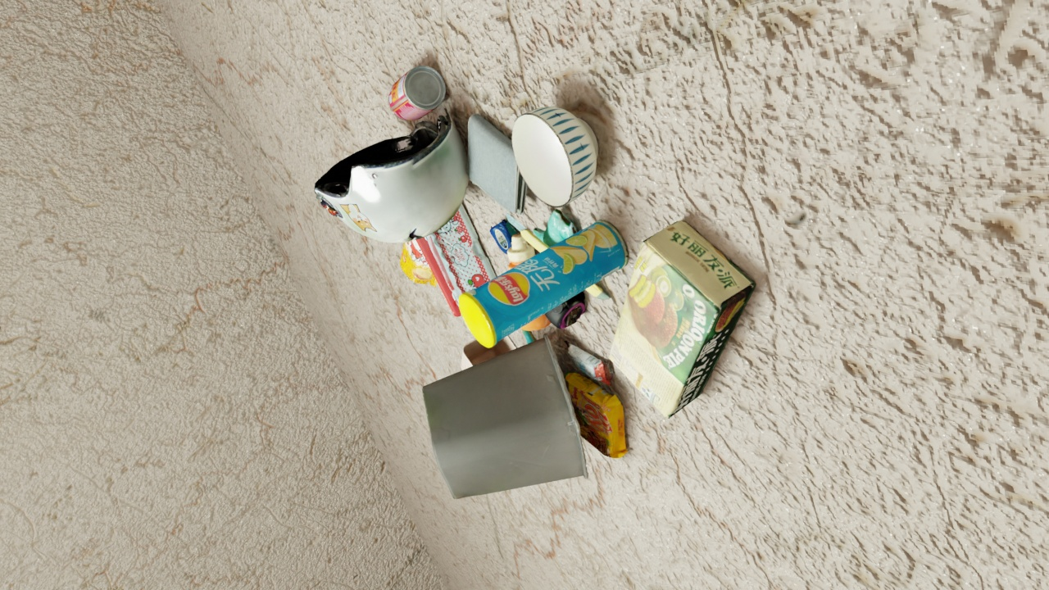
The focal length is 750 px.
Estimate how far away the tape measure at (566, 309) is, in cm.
108.1
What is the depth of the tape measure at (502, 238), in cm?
116.6
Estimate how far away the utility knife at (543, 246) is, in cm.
102.4
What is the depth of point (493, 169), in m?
1.046
